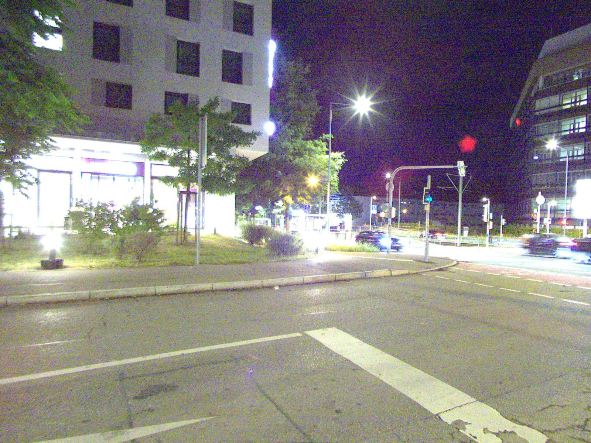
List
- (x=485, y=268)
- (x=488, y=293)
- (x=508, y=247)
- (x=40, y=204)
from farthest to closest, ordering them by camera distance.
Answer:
(x=508, y=247)
(x=40, y=204)
(x=485, y=268)
(x=488, y=293)

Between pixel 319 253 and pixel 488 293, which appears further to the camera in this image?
pixel 319 253

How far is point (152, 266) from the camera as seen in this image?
869 centimetres

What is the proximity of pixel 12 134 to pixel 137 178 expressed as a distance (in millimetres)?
9889

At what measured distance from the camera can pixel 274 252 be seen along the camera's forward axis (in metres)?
12.1

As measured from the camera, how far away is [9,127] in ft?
32.4

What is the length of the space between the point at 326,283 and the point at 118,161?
15.4m

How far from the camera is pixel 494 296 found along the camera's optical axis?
7.29m

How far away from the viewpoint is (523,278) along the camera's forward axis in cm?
1012

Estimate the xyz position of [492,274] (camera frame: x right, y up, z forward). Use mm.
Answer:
(5905, -1527, 10686)

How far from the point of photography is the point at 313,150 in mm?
31110

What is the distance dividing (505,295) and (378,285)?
261 centimetres

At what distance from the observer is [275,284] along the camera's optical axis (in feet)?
26.7

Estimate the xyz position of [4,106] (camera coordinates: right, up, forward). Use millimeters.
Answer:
(-7750, 2964, 10054)

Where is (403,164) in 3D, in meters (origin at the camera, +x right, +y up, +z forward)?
(6.75, 3.41, 22.42)

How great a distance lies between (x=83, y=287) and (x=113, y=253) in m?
3.56

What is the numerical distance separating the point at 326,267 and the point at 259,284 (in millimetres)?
2435

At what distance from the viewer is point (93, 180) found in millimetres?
19225

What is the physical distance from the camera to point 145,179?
64.8ft

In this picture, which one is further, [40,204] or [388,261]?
[40,204]

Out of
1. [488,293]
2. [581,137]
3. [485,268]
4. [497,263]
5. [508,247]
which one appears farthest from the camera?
[581,137]

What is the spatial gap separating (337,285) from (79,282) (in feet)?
16.7
